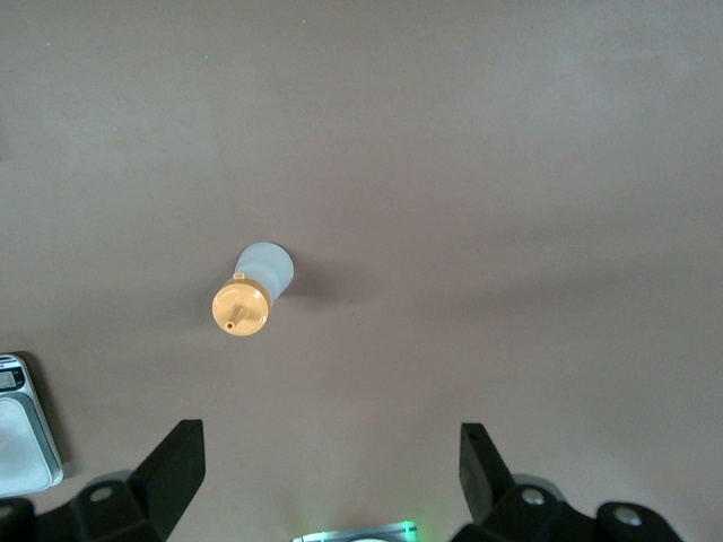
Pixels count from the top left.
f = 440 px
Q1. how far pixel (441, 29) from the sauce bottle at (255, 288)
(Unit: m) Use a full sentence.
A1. A string stretched from pixel (441, 29) to the sauce bottle at (255, 288) would measure 0.36 m.

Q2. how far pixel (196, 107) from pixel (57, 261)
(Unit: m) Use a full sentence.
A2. A string stretched from pixel (196, 107) to pixel (57, 261) would measure 0.27 m.

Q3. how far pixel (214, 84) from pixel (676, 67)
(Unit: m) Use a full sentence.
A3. A string stretched from pixel (214, 84) to pixel (676, 67) would measure 0.54 m.

